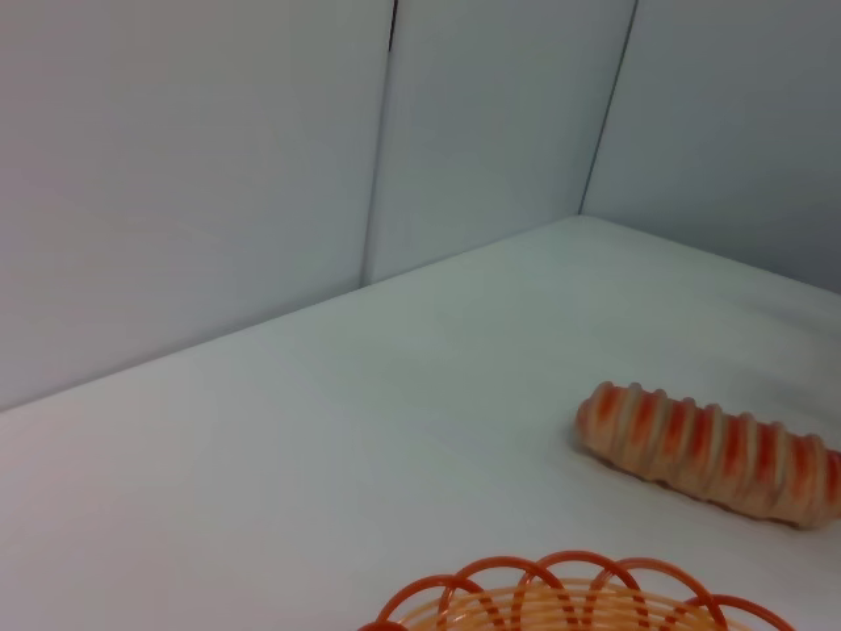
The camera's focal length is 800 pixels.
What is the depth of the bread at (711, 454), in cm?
44.0
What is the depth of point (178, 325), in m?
0.48
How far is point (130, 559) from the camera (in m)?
0.33
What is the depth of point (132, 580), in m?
0.32
